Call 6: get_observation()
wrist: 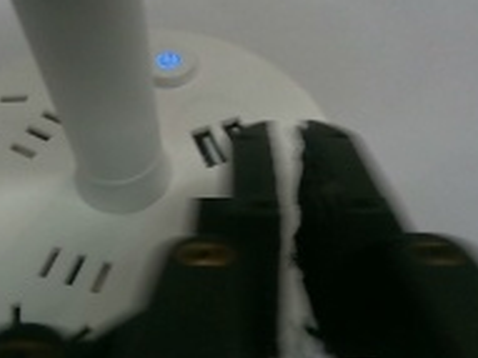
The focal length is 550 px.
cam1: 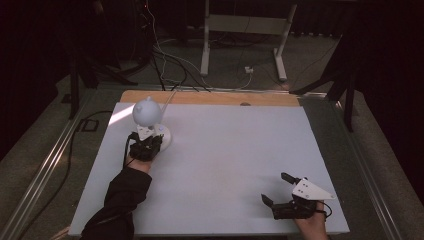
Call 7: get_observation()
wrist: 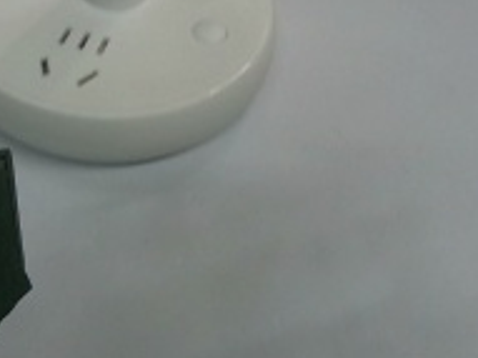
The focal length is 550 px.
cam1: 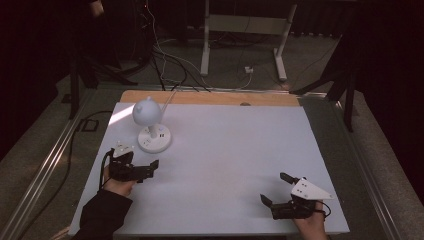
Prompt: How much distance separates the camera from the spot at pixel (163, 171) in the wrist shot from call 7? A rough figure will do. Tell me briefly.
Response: Its depth is about 0.19 m.

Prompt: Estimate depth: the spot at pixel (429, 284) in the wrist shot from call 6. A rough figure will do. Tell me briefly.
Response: Close to 0.07 m.

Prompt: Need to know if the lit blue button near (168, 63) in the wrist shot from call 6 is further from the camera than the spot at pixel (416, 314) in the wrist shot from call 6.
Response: Yes.

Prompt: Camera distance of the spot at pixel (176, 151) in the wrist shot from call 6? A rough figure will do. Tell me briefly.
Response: I'd say 0.15 m.

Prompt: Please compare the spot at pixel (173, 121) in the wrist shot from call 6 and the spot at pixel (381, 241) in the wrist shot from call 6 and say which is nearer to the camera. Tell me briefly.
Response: I'd say the spot at pixel (381, 241) in the wrist shot from call 6.

